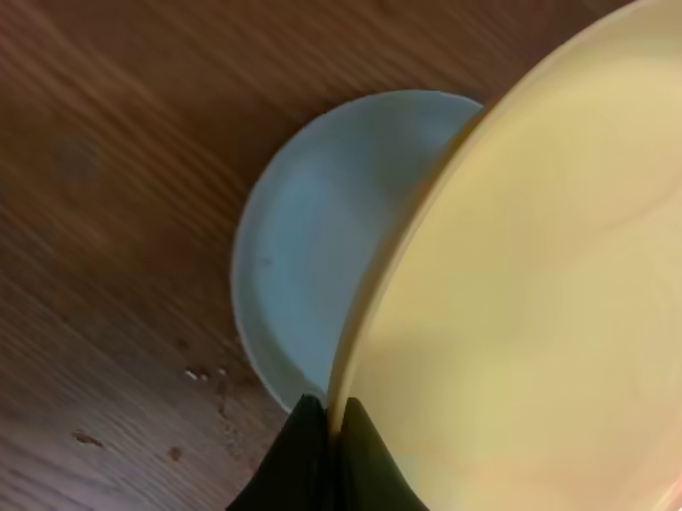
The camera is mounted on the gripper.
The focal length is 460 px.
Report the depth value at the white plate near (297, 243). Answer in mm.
228
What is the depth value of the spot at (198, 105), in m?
0.232
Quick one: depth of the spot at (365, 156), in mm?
233
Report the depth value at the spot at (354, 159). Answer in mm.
232
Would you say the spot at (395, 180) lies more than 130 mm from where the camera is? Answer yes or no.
yes
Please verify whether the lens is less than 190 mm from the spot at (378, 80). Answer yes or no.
no
